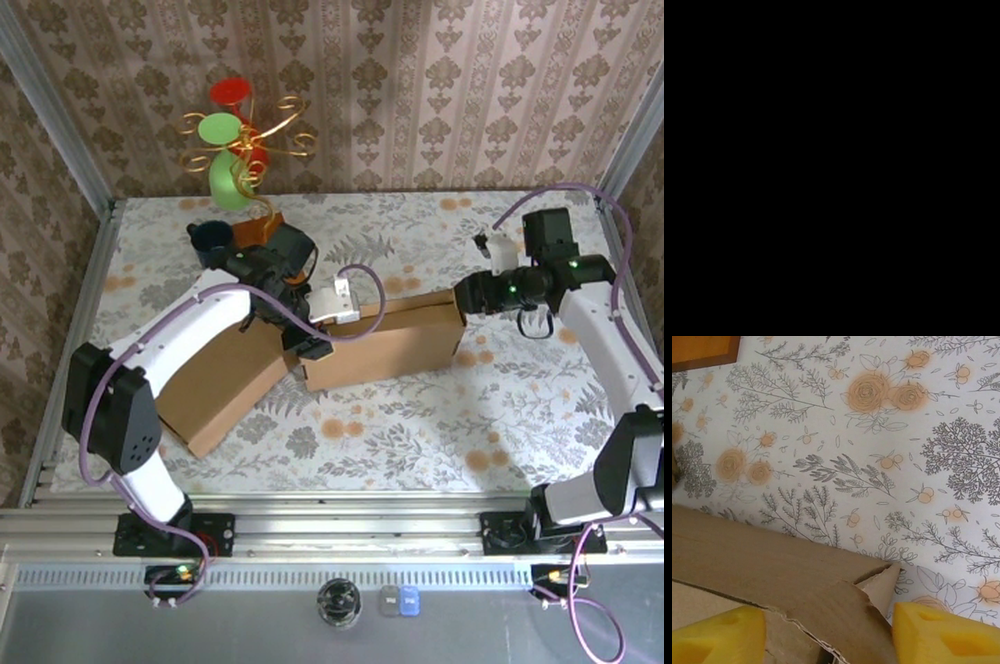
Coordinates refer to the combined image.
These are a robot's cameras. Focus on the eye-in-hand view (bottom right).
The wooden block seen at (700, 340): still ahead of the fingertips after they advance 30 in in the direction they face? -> No.
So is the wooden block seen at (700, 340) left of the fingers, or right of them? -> Left.
